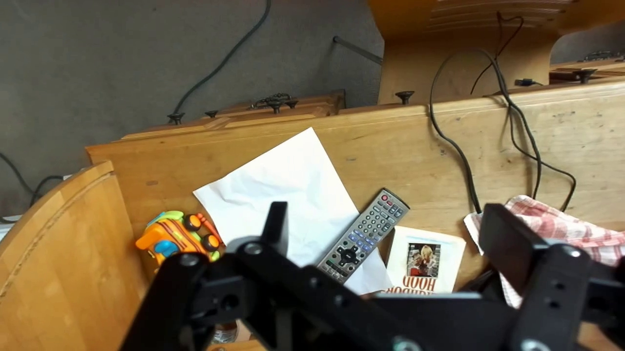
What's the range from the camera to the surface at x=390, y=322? 0.076 m
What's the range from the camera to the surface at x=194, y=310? 0.092 m
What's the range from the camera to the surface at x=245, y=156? 0.534 m
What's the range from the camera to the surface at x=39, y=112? 1.348 m
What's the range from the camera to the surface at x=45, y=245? 0.435 m
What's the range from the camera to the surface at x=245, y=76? 1.233 m
